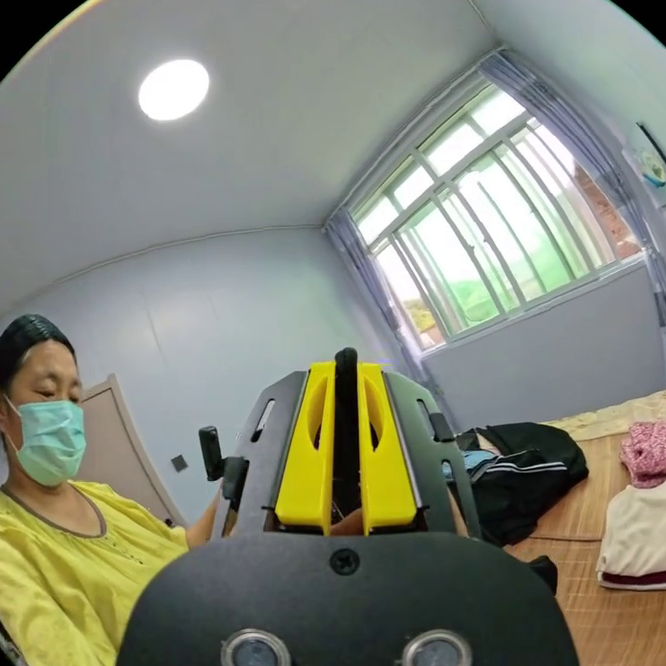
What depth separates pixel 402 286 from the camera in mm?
3749

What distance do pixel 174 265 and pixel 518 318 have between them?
13.434 ft

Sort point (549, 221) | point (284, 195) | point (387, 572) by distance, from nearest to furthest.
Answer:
1. point (387, 572)
2. point (549, 221)
3. point (284, 195)

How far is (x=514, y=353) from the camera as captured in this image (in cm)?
247.3

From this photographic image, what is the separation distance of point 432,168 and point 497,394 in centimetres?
303.3

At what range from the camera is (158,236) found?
2.544 m

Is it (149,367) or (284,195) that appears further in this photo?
(284,195)

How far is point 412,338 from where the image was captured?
382.9cm

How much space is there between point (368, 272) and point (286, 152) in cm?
213.6

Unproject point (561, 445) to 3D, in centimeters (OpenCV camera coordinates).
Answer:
(158.1, 70.9, 114.1)

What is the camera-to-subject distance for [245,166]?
2334mm

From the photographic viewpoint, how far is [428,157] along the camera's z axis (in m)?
2.786

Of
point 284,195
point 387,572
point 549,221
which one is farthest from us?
point 284,195

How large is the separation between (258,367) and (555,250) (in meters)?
3.575

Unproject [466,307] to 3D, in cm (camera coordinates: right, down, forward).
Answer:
(180.0, -38.9, 308.9)

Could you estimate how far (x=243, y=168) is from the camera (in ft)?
7.691

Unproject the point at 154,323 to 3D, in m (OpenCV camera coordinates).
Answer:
(-1.911, -0.170, 2.301)

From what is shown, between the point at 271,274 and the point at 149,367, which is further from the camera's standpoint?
the point at 271,274

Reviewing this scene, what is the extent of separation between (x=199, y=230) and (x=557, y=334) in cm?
444.2

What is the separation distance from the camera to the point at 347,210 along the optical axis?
12.379 ft

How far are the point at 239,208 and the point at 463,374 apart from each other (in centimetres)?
370.6

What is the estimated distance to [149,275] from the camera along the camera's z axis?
8.099 feet

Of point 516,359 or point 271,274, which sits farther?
point 271,274
